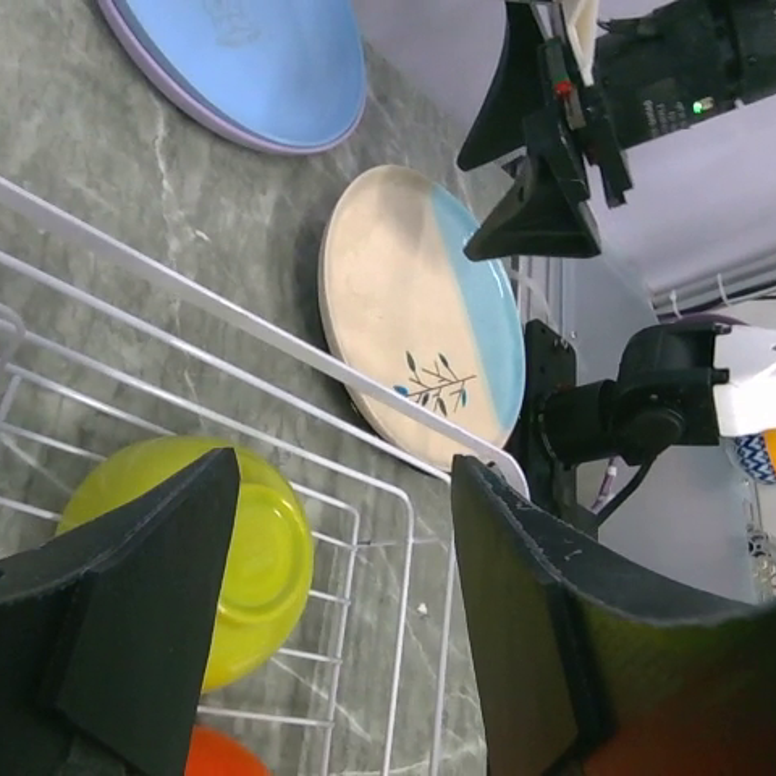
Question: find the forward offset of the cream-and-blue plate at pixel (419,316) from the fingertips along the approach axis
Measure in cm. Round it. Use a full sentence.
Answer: Depth-wise, along the approach, the cream-and-blue plate at pixel (419,316) lies in front of the fingers by 22 cm.

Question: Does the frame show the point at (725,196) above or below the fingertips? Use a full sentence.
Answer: In the frame, the point at (725,196) is above the fingertips.

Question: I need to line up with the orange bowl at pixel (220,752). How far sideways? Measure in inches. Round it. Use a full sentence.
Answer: The arm's lateral step to align the jaws with the orange bowl at pixel (220,752) is 2 in left.

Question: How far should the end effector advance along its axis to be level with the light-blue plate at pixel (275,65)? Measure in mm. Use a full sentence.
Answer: The forward offset of the light-blue plate at pixel (275,65) from the gripper's fingertips along the approach axis is 348 mm.

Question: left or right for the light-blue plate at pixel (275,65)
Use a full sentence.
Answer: To grasp the light-blue plate at pixel (275,65), the jaws have to slide left.

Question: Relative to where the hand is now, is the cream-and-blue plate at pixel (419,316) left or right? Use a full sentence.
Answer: The lateral correction needed for the cream-and-blue plate at pixel (419,316) is to the right.

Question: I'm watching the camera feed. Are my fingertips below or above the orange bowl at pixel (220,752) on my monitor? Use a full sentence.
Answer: In the photo, the fingertips are above the orange bowl at pixel (220,752).

